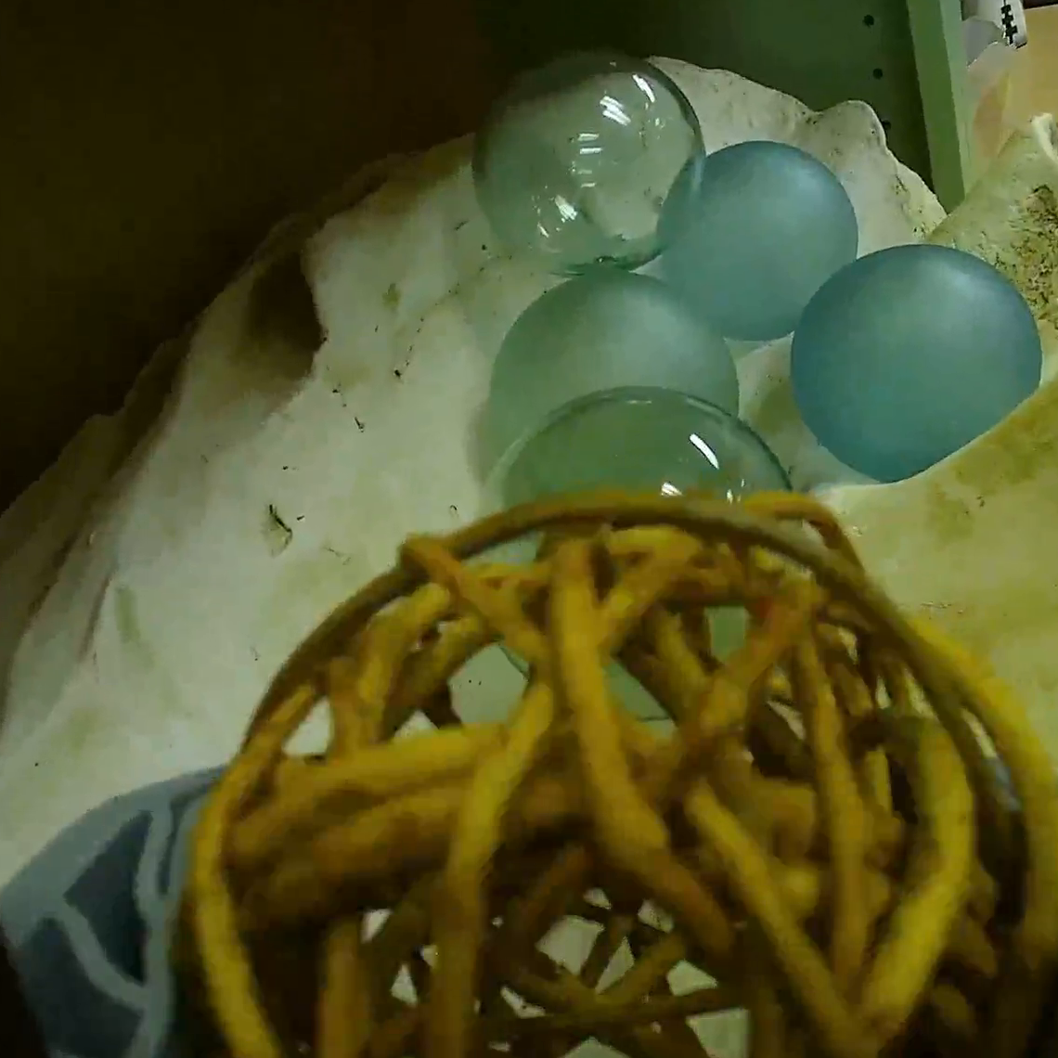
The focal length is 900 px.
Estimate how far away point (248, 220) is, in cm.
42.7
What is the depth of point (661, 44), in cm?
55.1
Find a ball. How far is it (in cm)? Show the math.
Location: (917, 349)
Opposite edges: (807, 424), (1009, 283)
Span in the image = √((1009 − 807)² + (424 − 283)²) = 246 px
Real span ≈ 8.3 cm
Depth = focal length × real span ÷ span in the image = 900 × 8.3 ÷ 246 = 30.4 cm
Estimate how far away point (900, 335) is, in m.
0.300
